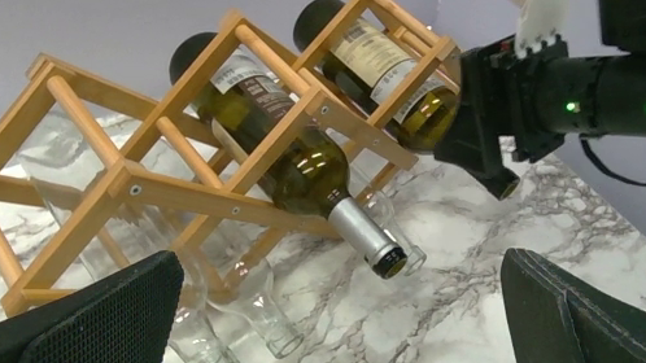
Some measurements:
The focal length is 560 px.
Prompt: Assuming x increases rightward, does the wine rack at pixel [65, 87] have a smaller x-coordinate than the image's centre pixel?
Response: yes

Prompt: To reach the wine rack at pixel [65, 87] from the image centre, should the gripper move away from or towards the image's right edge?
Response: away from

